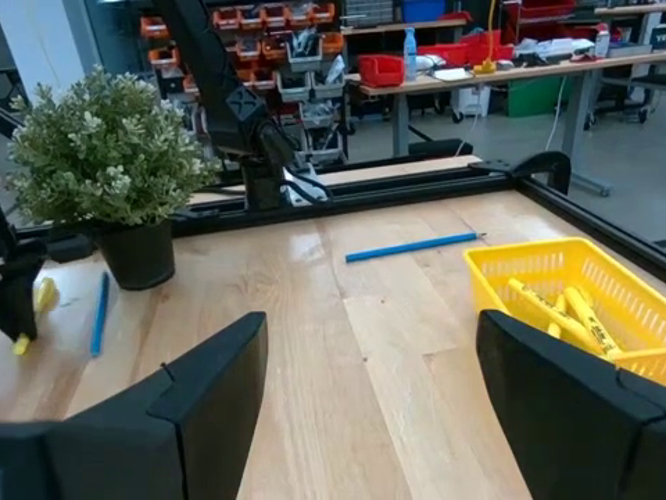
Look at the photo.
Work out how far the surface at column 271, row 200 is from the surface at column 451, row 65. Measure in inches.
I'd say 89.9in.
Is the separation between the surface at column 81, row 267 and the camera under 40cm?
no
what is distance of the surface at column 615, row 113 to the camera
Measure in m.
Looks like 4.644m.
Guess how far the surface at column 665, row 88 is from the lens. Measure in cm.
Somewhere near 333.6cm.
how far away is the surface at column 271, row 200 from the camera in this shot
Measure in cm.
It's roughly 63.2cm from the lens.
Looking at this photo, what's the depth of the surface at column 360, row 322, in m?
Roughly 0.411m from the viewpoint.
